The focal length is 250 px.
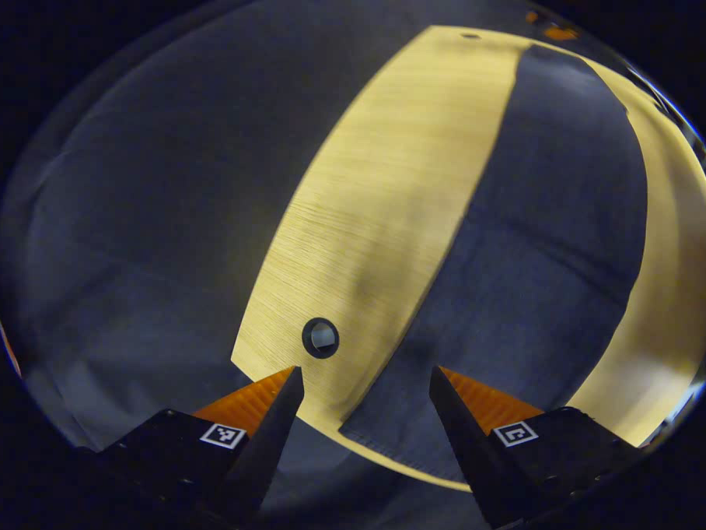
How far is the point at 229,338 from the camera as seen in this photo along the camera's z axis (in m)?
0.350

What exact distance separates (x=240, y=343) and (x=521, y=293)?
1.306 feet

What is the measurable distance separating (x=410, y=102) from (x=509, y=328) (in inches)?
15.58

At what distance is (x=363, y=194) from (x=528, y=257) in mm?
216

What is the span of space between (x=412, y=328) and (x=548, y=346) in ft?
0.474

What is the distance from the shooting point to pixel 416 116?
12.07 inches

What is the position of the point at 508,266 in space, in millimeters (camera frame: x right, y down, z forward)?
(150, 1, 206)

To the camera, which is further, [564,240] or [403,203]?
[403,203]

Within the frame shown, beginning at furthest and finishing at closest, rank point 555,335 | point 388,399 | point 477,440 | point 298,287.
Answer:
point 298,287
point 388,399
point 555,335
point 477,440

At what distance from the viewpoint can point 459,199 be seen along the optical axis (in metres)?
0.248

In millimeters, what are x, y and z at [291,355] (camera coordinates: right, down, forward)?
(-84, 136, 306)

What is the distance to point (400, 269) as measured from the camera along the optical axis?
26.4 cm

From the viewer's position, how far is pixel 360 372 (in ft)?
0.846

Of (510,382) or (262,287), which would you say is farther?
(262,287)

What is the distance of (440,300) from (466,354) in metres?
0.068

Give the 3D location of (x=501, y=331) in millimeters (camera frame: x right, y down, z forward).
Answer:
(139, 71, 197)

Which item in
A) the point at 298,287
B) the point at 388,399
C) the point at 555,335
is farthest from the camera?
the point at 298,287

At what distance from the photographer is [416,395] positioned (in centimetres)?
22.4

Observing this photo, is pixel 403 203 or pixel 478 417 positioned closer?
pixel 478 417

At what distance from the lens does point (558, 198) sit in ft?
0.619

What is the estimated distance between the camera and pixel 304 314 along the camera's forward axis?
31.1 centimetres

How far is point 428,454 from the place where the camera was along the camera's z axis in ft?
0.639

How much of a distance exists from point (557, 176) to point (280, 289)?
0.395 meters
